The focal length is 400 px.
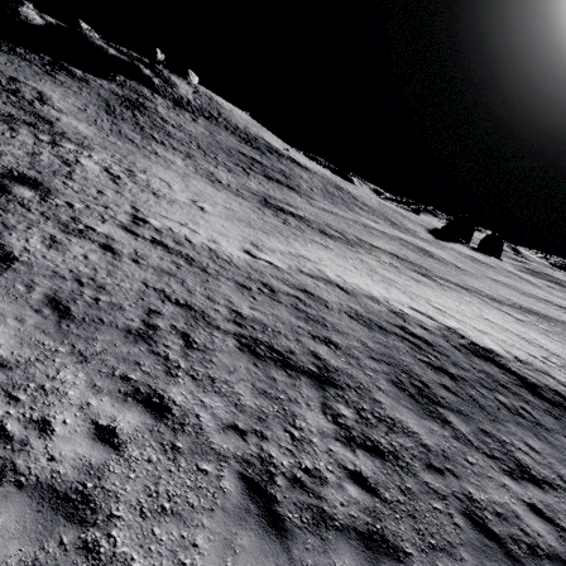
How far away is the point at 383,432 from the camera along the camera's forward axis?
8.17 m

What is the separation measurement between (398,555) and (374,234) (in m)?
39.6

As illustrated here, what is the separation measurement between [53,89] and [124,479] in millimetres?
45471

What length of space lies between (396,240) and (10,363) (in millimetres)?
42742

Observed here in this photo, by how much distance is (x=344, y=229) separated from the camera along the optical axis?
38.2 metres

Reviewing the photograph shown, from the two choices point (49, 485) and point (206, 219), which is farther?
point (206, 219)

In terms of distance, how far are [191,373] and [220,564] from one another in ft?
12.5

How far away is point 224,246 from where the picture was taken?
17.7 m

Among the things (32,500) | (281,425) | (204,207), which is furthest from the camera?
(204,207)

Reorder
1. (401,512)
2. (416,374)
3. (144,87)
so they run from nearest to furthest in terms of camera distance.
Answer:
(401,512), (416,374), (144,87)

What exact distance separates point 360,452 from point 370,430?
89cm

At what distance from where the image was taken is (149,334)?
8.68 m

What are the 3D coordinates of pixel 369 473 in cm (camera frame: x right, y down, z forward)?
(155, 341, 686)

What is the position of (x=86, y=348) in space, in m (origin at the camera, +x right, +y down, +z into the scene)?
(-3.58, 1.22, 7.54)

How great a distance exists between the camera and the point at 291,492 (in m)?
5.86

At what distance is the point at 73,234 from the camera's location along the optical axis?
12.8 meters

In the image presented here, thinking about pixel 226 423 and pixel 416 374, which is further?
pixel 416 374

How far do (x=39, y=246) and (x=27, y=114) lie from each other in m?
25.3

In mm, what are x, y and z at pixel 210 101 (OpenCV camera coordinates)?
(-12748, -32090, 76823)

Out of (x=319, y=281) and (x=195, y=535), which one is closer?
(x=195, y=535)

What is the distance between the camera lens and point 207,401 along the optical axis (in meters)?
7.21

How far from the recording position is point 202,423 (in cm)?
661

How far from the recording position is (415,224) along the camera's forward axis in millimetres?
78387
